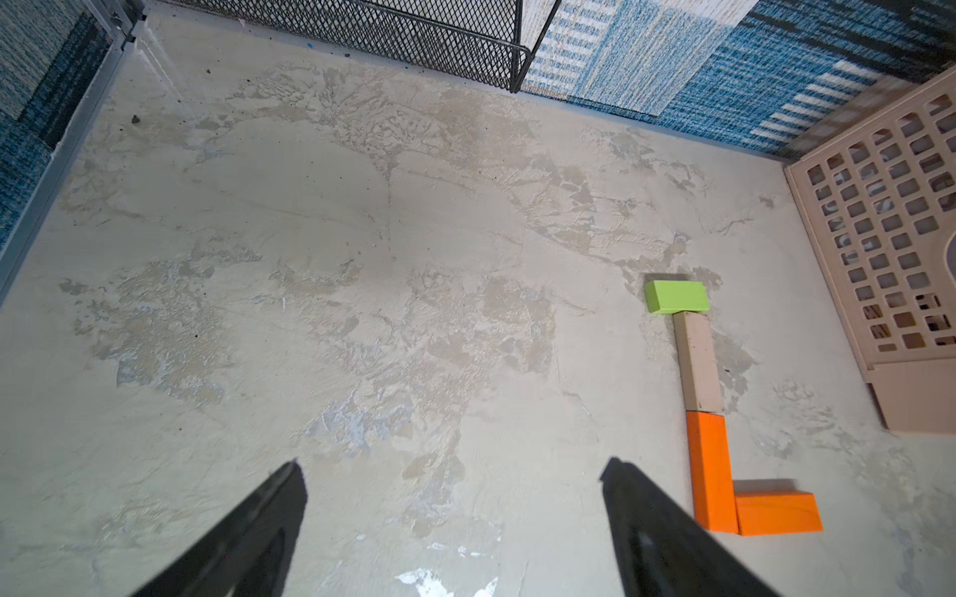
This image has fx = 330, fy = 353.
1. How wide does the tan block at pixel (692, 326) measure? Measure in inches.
Around 1.4 inches across.
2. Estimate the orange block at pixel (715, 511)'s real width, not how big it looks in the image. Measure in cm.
It's about 3.4 centimeters across.
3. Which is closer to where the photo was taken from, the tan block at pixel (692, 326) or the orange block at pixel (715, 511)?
Should be the orange block.
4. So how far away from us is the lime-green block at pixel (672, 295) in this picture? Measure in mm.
The lime-green block at pixel (672, 295) sits about 338 millimeters away.
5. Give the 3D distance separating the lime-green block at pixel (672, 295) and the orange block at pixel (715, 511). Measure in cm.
18.1 centimeters
